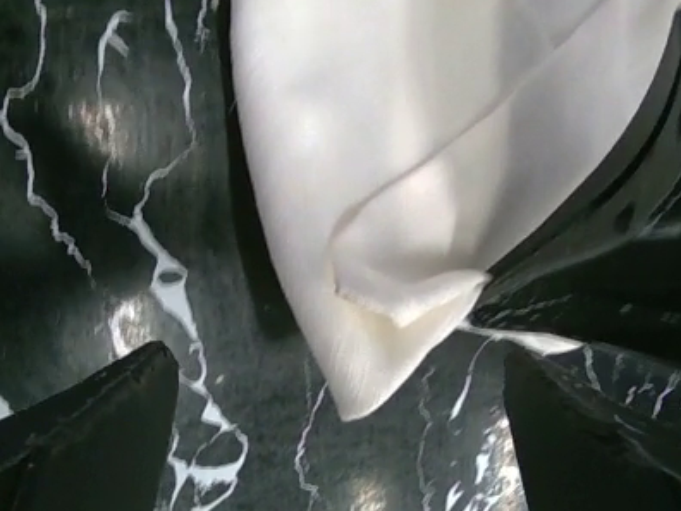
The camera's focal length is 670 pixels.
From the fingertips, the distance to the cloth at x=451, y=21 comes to 12.8 cm.
